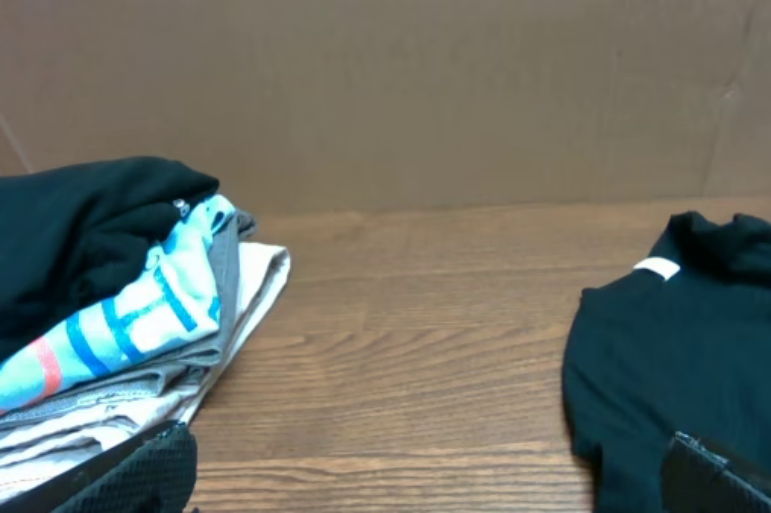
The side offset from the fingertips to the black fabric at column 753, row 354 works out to 9.2 inches right.
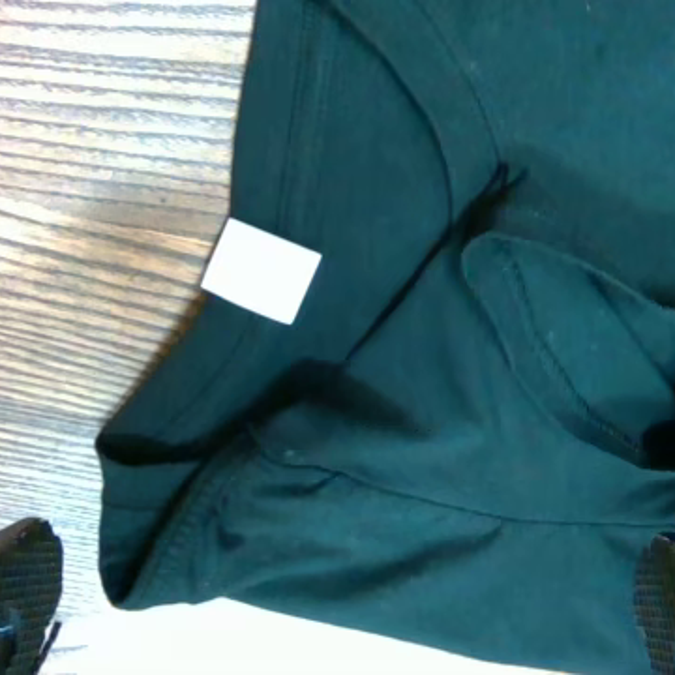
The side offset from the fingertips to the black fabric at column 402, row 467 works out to 0.8 inches right.
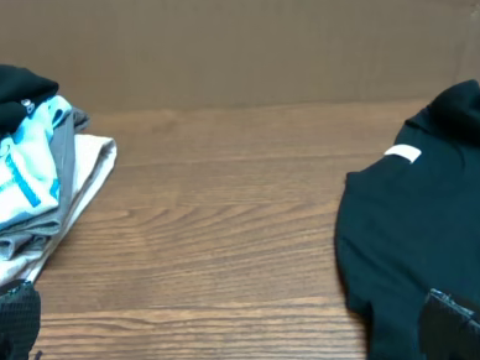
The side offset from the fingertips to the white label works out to 7.9 inches right.
